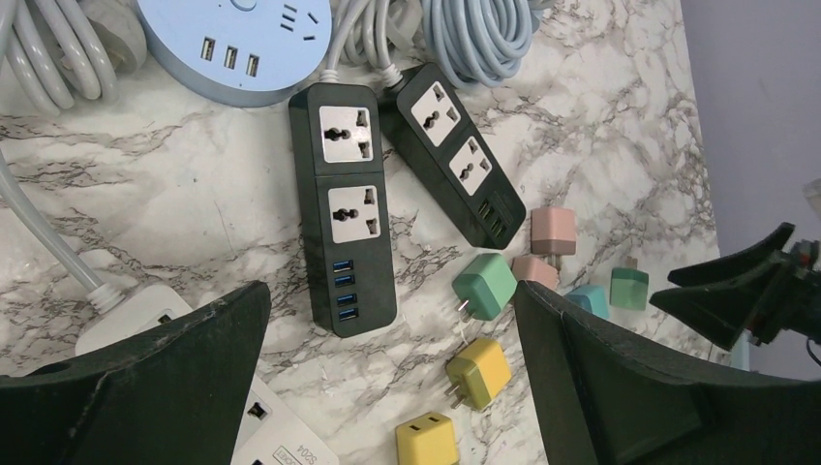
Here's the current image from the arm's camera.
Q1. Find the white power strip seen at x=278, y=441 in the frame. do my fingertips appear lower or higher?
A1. higher

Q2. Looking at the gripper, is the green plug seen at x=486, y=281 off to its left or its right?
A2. right

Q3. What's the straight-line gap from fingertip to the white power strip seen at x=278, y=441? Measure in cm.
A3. roughly 15.1 centimeters

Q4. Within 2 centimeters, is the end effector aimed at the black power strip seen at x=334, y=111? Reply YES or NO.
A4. NO

